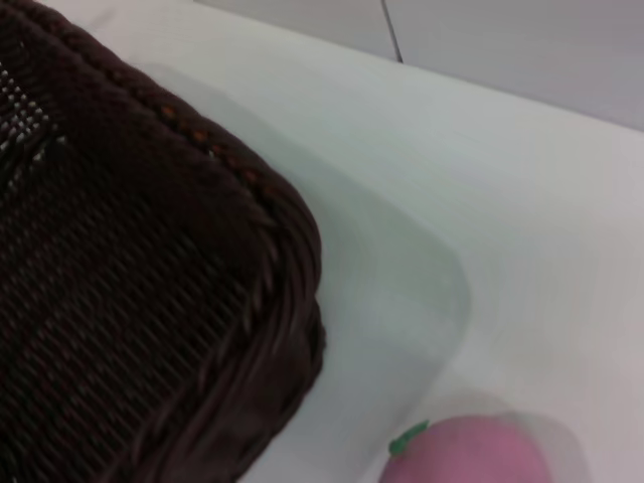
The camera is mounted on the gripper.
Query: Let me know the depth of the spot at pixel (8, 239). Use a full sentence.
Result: The range from the camera to the spot at pixel (8, 239) is 19.0in.
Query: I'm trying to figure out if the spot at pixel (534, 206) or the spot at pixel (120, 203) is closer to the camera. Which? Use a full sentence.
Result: Between the spot at pixel (120, 203) and the spot at pixel (534, 206), the nearer to the camera turns out to be the spot at pixel (534, 206).
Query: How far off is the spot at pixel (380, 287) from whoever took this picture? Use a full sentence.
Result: From the lens, the spot at pixel (380, 287) is about 15.5in away.
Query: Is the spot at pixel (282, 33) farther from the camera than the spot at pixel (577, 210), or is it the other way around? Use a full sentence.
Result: Of the spot at pixel (282, 33) and the spot at pixel (577, 210), the one farther from the camera is the spot at pixel (282, 33).
